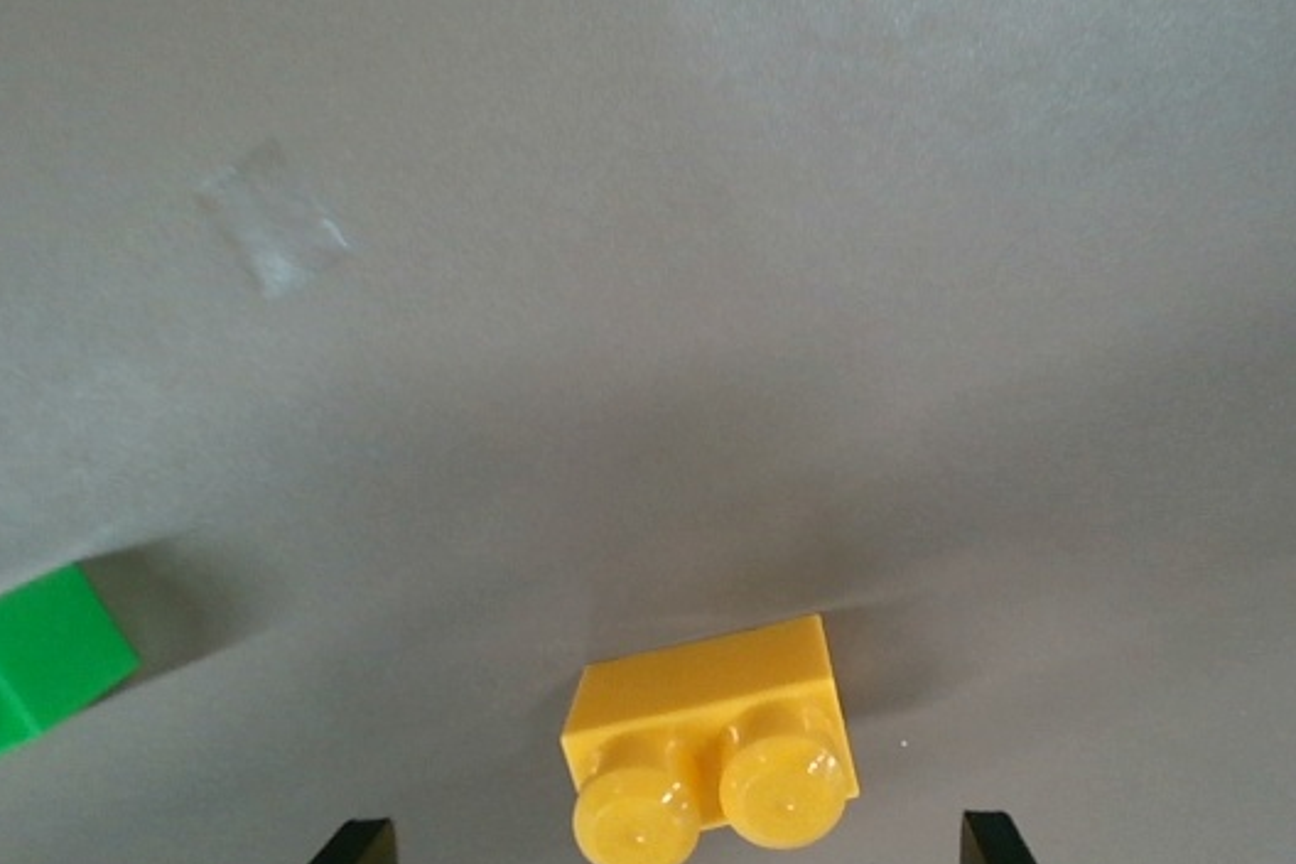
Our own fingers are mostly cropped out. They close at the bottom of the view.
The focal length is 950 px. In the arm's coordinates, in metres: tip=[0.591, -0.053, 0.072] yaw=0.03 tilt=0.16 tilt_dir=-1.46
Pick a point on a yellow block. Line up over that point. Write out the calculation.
Yellow block: at (717, 732)
Spot straight below the gripper: (695, 693)
Error right in the image ≈ 0.005 m
Error up in the image ≈ -0.007 m
Image right, in the arm's axes = (cos(yaw), sin(yaw)) = (cos(0.03), sin(0.03)) = (1.000, 0.030)
Image up, in the arm's axes = (-sin(yaw), cos(yaw)) = (-0.030, 1.000)
Move = error right × image right + error up × image up = 0.005 × (1.000, 0.030) + (-0.007) × (-0.030, 1.000) = (0.005, -0.007) m
New position = tip + move = (0.591, -0.053) + (0.005, -0.007) = (0.596, -0.060) m
Distance to move = √(0.005² + (-0.007)²) = 0.009 m
Lined up already (within 0.02 m)? 0.009 < 0.02, so yes
